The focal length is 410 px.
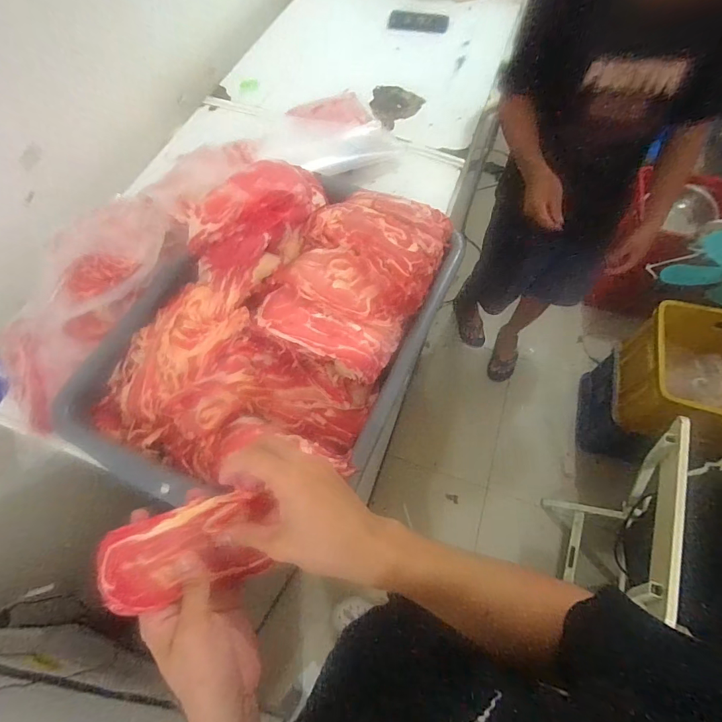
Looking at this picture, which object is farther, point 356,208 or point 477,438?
point 477,438

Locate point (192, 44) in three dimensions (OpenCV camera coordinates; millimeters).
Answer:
(-418, -785, 994)

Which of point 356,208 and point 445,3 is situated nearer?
point 356,208

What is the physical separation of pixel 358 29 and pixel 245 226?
0.978 m

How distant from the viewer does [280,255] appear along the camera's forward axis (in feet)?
1.852

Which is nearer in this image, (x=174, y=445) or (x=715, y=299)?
(x=174, y=445)

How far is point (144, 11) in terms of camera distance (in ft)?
2.811

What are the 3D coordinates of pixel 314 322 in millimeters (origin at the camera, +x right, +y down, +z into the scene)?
(-57, -47, 498)

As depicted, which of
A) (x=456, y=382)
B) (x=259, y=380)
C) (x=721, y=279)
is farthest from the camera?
(x=456, y=382)

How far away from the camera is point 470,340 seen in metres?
1.787

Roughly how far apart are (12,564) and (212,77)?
50.01 inches

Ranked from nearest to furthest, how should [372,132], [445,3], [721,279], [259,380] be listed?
[259,380] < [372,132] < [445,3] < [721,279]

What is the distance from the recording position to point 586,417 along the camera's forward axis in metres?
1.671

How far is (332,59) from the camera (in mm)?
1063

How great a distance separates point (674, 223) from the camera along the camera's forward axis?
1674mm

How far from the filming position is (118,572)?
1.046 feet

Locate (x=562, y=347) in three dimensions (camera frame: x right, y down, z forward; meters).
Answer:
(0.847, -0.059, 1.709)

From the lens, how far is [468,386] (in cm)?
172.4

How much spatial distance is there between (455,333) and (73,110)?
144.9 centimetres

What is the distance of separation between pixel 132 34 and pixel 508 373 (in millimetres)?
1593

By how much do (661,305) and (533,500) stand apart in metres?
0.792

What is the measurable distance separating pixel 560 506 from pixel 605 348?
68.8 centimetres

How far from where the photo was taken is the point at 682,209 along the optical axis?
1621 millimetres
